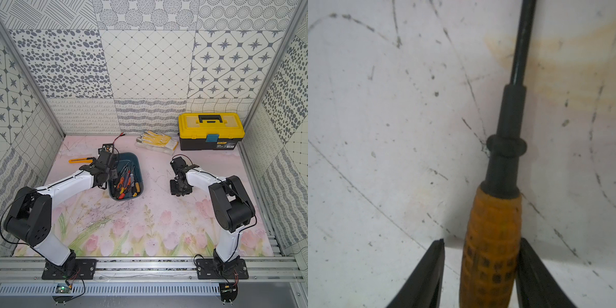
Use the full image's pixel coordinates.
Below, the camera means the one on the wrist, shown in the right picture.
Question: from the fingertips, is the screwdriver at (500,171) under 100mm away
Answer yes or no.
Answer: Yes

